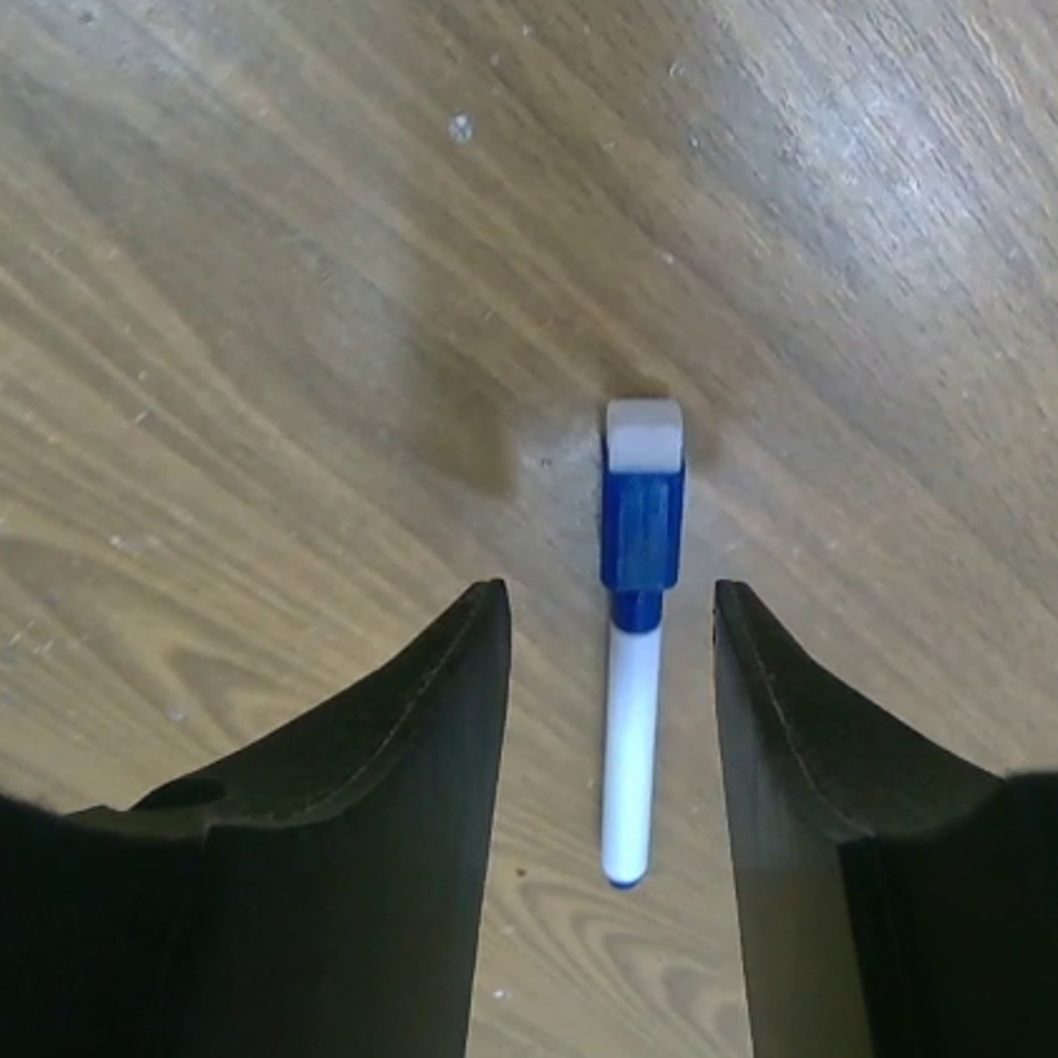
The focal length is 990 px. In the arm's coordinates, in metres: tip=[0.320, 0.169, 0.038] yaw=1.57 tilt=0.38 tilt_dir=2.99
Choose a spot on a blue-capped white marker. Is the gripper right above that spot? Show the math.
Blue-capped white marker: pixel (646, 449)
Where the gripper would land: (606, 562)
Offset right in the image ≈ 0.007 m
Offset up in the image ≈ 0.019 m
Image right, in the arm's axes = (cos(yaw), sin(yaw)) = (cos(1.57), sin(1.57)) = (0.001, 1.000)
Image up, in the arm's axes = (-sin(yaw), cos(yaw)) = (-1.000, 0.001)
Move = offset right × image right + offset up × image up = 0.007 × (0.001, 1.000) + 0.019 × (-1.000, 0.001) = (-0.019, 0.007) m
New position = tip + move = (0.320, 0.169) + (-0.019, 0.007) = (0.301, 0.176) m
Distance to move = √((-0.019)² + 0.007²) = 0.02025 m
Lined up (within 0.02 m)? 0.02025 ≥ 0.02, so no
